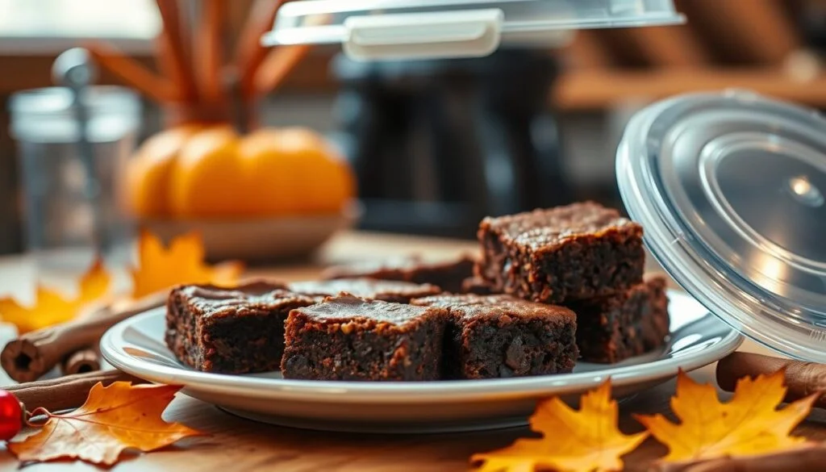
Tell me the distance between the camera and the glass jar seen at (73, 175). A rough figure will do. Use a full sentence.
Along the camera's viewing axis, the glass jar seen at (73, 175) is 40 in out.
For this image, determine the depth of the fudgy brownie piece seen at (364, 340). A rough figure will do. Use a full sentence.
From the viewpoint of this photo, the fudgy brownie piece seen at (364, 340) is 24 in away.
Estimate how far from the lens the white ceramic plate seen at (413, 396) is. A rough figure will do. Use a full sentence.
From the look of it, the white ceramic plate seen at (413, 396) is 22 in from the camera.
